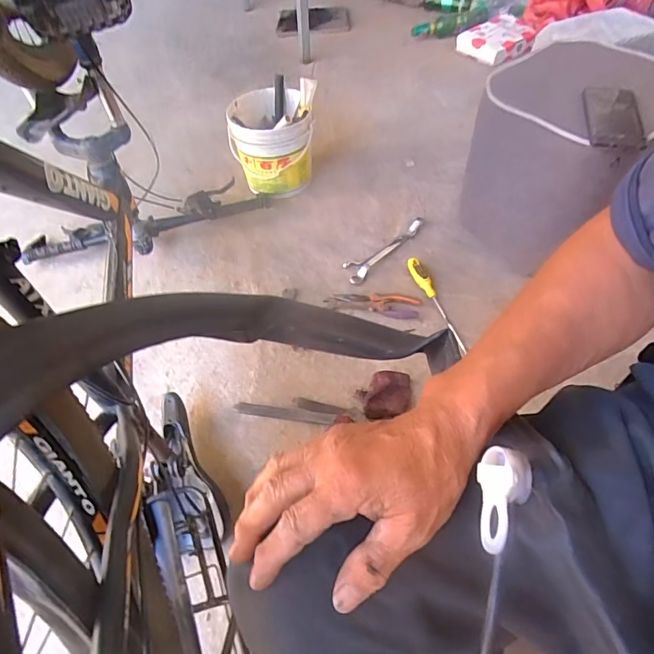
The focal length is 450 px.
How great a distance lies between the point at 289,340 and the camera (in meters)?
0.428

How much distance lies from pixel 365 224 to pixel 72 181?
2.223 ft

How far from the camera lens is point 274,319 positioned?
16.16 inches

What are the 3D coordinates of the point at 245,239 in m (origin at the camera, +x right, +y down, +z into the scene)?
(-0.202, -0.213, 1.088)

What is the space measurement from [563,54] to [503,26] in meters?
0.898

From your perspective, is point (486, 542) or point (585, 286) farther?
point (585, 286)

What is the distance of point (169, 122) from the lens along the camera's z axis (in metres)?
1.383

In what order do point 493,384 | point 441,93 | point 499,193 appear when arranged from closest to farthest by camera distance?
point 493,384, point 499,193, point 441,93

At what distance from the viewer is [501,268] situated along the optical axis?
949 mm

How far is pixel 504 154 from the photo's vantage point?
84.6 centimetres

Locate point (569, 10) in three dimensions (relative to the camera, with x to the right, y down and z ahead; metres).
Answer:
(0.701, -0.917, 1.340)

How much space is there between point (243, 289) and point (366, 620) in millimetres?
830

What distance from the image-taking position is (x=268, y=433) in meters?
0.797

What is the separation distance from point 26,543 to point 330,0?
2271 mm

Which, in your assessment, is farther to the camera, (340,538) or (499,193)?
(499,193)

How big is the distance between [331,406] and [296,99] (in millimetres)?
800

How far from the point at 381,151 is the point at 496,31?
0.681m

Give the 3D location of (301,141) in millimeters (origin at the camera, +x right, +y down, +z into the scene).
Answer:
(-62, -435, 1055)

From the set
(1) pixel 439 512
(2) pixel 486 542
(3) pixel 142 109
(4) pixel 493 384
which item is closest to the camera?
(2) pixel 486 542

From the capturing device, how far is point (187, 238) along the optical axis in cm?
108.5

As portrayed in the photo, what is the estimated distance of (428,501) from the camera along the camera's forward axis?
25.8 cm

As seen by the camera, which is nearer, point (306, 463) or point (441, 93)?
point (306, 463)

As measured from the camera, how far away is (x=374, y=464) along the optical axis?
10.27 inches
